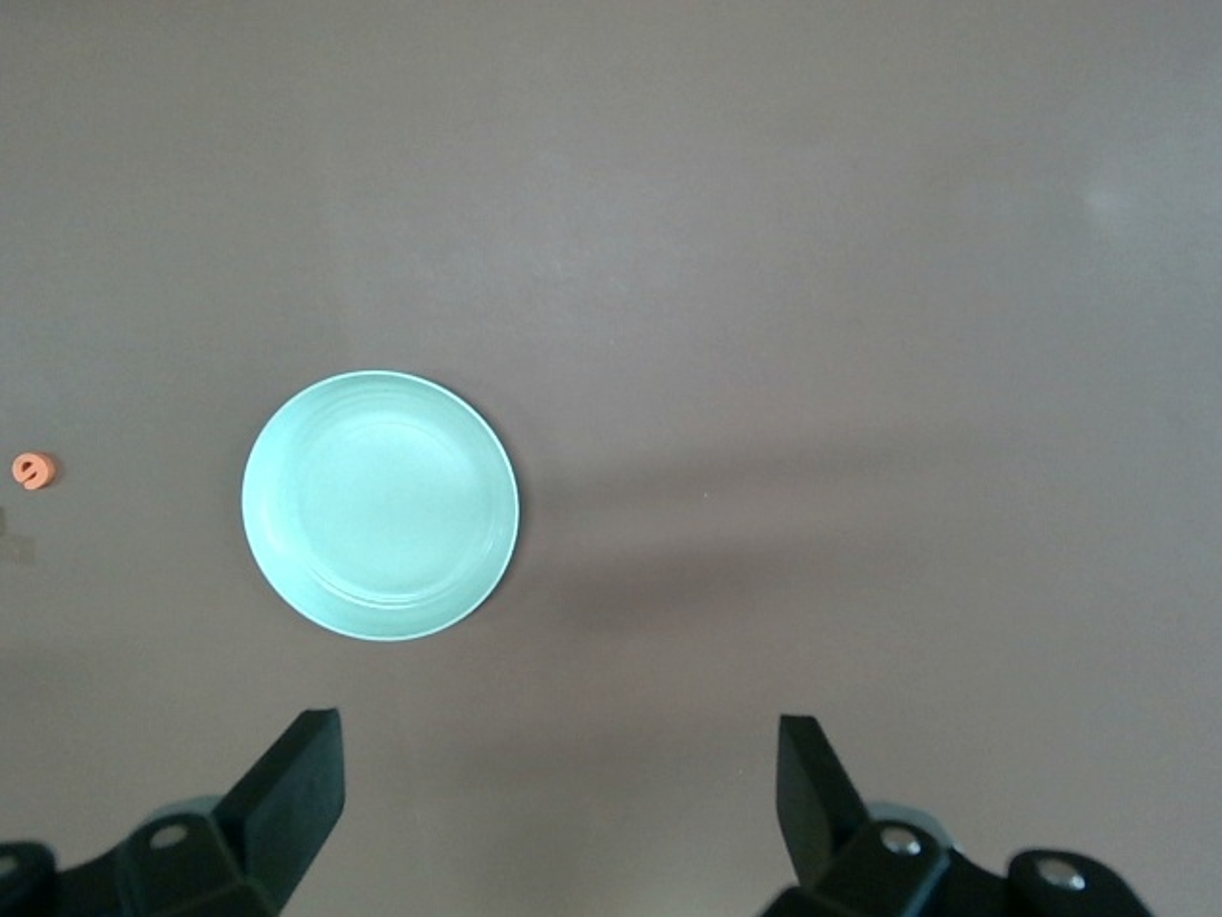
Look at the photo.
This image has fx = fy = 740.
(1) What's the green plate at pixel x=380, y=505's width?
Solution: 19.9 centimeters
